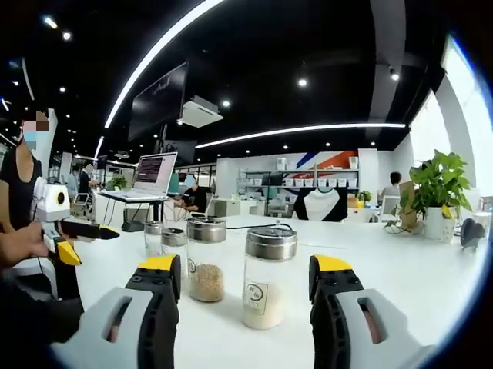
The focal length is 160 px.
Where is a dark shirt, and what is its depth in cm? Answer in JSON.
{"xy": [197, 197], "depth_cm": 248.8}
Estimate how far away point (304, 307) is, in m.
0.168
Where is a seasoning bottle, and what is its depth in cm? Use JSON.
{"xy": [173, 238], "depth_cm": 23.3}
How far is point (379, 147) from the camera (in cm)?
366.7
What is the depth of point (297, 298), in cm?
19.5
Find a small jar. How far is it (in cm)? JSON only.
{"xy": [271, 246], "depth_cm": 13.7}
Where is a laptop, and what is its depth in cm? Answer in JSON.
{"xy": [155, 171], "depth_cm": 81.0}
